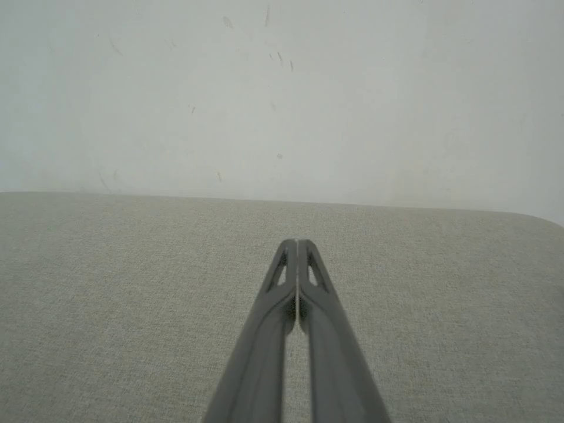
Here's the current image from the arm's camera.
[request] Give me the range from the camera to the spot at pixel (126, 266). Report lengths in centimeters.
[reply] Roughly 31.2 cm.
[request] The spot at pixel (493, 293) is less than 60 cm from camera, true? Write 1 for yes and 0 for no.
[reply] 1
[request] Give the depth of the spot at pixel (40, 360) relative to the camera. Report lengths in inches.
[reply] I'd estimate 8.8 in.
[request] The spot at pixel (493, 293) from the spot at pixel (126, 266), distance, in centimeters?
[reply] ~36.9 cm
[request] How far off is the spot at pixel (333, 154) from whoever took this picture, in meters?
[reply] Looks like 0.529 m.
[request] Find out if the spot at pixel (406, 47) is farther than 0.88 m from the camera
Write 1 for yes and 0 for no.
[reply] 0
